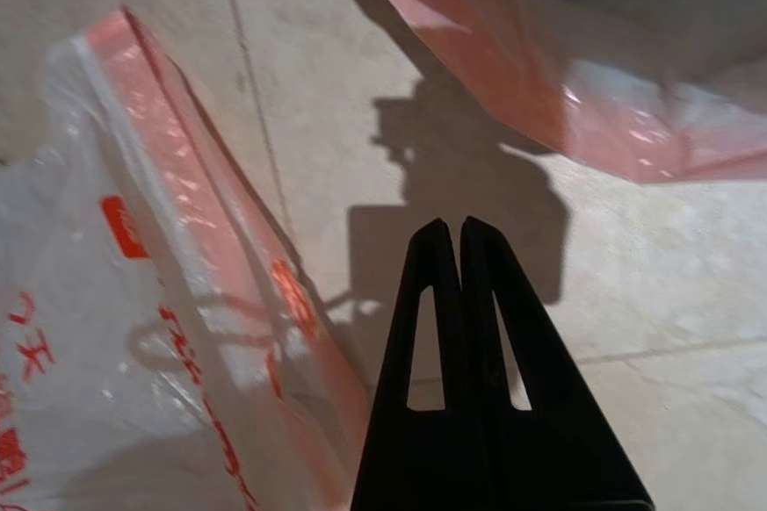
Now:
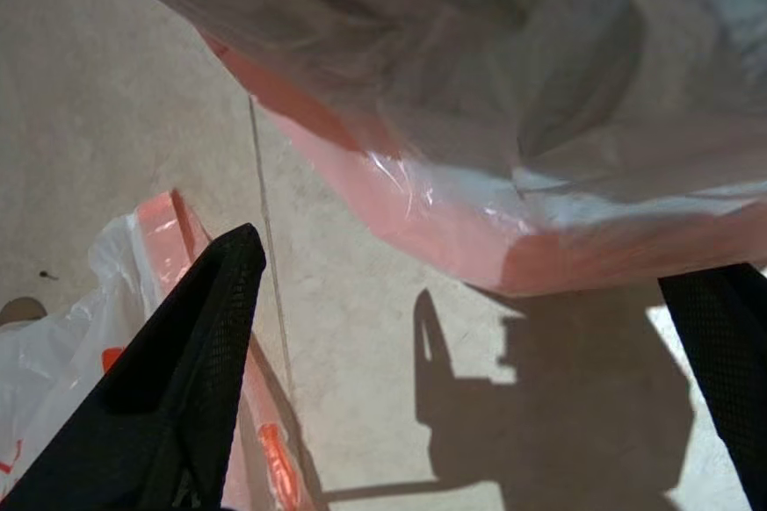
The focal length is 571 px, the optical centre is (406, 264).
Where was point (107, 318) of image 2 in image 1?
[92, 163]
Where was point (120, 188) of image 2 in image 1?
[50, 2]
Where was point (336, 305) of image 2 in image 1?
[329, 140]
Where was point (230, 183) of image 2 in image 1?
[195, 1]
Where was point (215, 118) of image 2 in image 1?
out of view
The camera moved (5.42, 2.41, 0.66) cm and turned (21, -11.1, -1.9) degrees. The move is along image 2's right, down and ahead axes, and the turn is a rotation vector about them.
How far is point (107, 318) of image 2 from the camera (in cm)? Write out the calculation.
Match in image 1: (92, 163)
Lens distortion: small
With the camera's turn undone = (92, 163) rotated by (-21, 11.1, 1.9) degrees = (224, 367)
Parallax in x = 224 − 107 = 117 px
Pixels from centre = 224 − 406 = -182 px
Depth = (focal length × move right − pixels from centre × move ahead) ÷ parallax = (571 × 5.42 − (-182) × 0.66) ÷ 117 = (3094.82 − (-120.12)) ÷ 117 = 3214.94 ÷ 117 = 27.5 cm
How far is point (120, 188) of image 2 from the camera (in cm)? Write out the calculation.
Match in image 1: (50, 2)
Lens distortion: small
With the camera's turn undone = (50, 2) rotated by (-21, 11.1, 1.9) degrees = (216, 232)
Parallax in x = 216 − 120 = 96 px
Pixels from centre = 216 − 406 = -190 px
Depth = (focal length × move right − pixels from centre × move ahead) ÷ parallax = (571 × 5.42 − (-190) × 0.66) ÷ 96 = (3094.82 − (-125.4)) ÷ 96 = 3220.22 ÷ 96 = 33.5 cm
